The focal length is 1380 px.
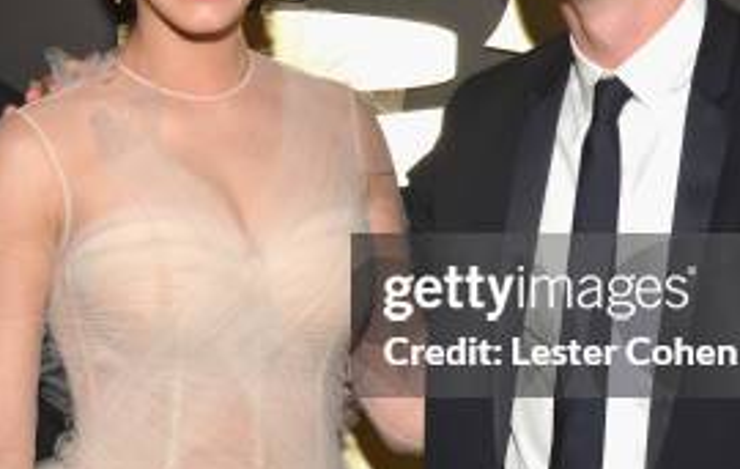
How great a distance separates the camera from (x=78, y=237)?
2.15 metres

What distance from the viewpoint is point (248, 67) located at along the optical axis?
239 centimetres

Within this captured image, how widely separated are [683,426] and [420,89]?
44.0 inches

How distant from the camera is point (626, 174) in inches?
86.8

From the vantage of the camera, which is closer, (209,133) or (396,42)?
(209,133)

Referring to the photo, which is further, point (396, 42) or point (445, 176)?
point (396, 42)

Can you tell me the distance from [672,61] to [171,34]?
0.80m

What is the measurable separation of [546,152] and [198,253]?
596mm

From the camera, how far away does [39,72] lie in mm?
2952

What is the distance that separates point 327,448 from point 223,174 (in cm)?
47

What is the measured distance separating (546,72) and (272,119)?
18.9 inches

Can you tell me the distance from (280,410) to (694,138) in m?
0.75

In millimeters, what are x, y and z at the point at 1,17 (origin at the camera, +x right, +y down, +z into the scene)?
(-805, -473, 2947)

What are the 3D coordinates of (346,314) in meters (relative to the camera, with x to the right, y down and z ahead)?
(-0.04, 0.13, 2.28)

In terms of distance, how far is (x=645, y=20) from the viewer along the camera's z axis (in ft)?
7.37

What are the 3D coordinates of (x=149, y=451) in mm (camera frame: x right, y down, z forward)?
(-339, 333, 2133)

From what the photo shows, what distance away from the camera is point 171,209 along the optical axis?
2180 millimetres

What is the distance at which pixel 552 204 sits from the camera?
2289 mm

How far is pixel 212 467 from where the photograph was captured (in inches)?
84.2

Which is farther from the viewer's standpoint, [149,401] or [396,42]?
[396,42]

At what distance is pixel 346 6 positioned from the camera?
2.96 meters
